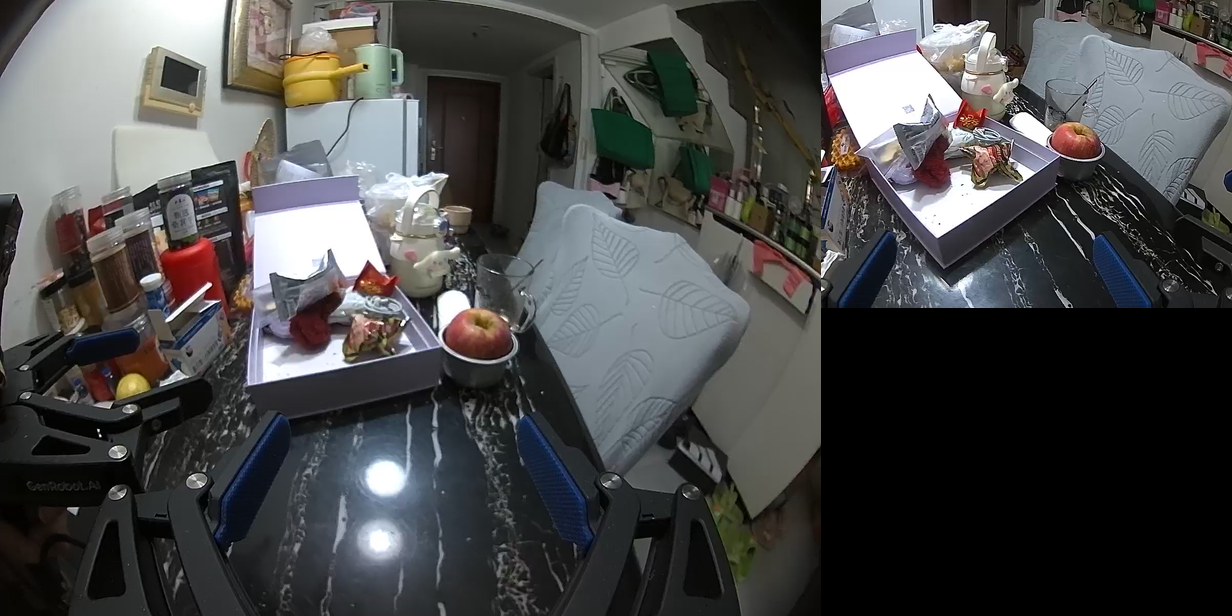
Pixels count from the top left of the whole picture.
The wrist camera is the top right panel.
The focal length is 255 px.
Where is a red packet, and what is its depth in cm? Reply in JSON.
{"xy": [971, 117], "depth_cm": 43.4}
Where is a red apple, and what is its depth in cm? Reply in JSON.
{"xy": [1076, 140], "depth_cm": 36.4}
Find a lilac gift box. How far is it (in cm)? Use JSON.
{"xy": [993, 211], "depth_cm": 29.7}
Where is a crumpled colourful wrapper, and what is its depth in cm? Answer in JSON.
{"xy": [991, 161], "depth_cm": 37.4}
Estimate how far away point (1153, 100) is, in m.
0.495
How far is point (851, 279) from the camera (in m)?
0.072
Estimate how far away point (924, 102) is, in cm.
46.5
